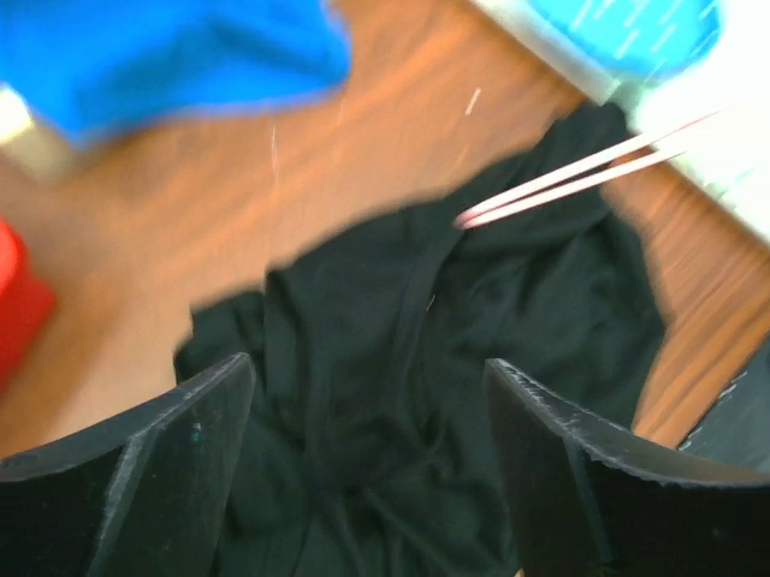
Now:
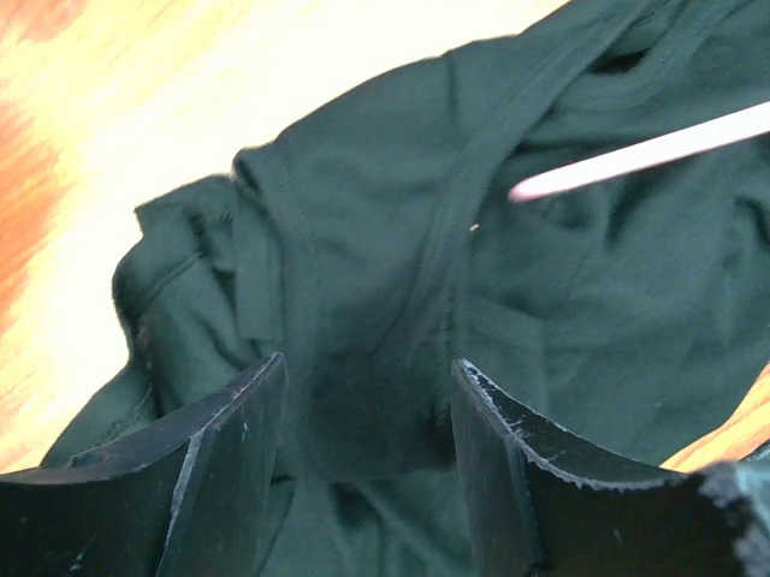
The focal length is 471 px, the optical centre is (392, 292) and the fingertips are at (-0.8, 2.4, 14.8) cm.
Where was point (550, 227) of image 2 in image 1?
[478, 302]
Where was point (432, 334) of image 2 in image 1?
[410, 374]
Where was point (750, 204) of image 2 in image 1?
[604, 289]
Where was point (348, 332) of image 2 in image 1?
[348, 382]
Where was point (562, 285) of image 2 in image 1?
[492, 337]
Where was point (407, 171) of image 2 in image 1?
[384, 271]
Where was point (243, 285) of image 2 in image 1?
[270, 355]
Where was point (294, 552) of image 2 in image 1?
[312, 573]
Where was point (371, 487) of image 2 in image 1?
[375, 496]
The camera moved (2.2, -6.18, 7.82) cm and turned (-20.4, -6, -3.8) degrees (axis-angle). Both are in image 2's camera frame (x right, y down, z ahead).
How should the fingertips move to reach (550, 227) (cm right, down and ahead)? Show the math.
Match in image 1: (478, 302)
Lens distortion: small
With the camera's turn undone = (478, 302) rotated by (20.4, 6, 3.8) degrees = (542, 134)
Disparity in y = 134 − 227 = -93 px
Pixels from centre = 134 − 292 = -158 px
Depth = (focal length × move down − pixels from centre × move ahead) ÷ disparity = (471 × (-6.18) − (-158) × 7.82) ÷ (-93) = (-2910.78 − (-1235.56)) ÷ (-93) = -1675.22 ÷ (-93) = 18.0 cm
Right of the camera = (x − centre x) × depth ÷ focal length = (550 − 392) × 18.0 ÷ 471 = 6.0 cm
Down from the camera = (y − centre y) × depth ÷ focal length = (227 − 292) × 18.0 ÷ 471 = -2.5 cm
Offset = (right, down, depth) − fingertips = (6.0, -2.5, 18.0) − (-0.8, 2.4, 14.8) = (6.8, -4.9, 3.2) cm
Between the fingers? no
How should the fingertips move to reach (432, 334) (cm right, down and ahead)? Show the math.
Match in image 1: (410, 374)
Lens distortion: small
With the camera's turn undone = (410, 374) rotated by (20.4, 6, 3.8) degrees = (460, 207)
Disparity in y = 207 − 334 = -127 px
Pixels from centre = 207 − 292 = -85 px
Depth = (focal length × move down − pixels from centre × move ahead) ÷ disparity = (471 × (-6.18) − (-85) × 7.82) ÷ (-127) = (-2910.78 − (-664.7)) ÷ (-127) = -2246.08 ÷ (-127) = 17.7 cm
Right of the camera = (x − centre x) × depth ÷ focal length = (432 − 392) × 17.7 ÷ 471 = 1.5 cm
Down from the camera = (y − centre y) × depth ÷ focal length = (334 − 292) × 17.7 ÷ 471 = 1.6 cm
Offset = (right, down, depth) − fingertips = (1.5, 1.6, 17.7) − (-0.8, 2.4, 14.8) = (2.3, -0.8, 2.9) cm
Between the fingers? no
